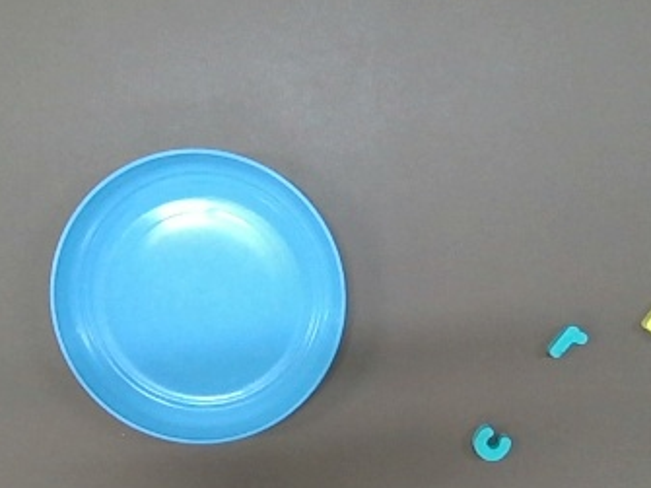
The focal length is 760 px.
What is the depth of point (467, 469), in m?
0.533
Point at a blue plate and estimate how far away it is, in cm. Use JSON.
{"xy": [199, 294], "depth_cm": 51.8}
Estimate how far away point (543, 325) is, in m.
0.515
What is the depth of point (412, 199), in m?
0.506
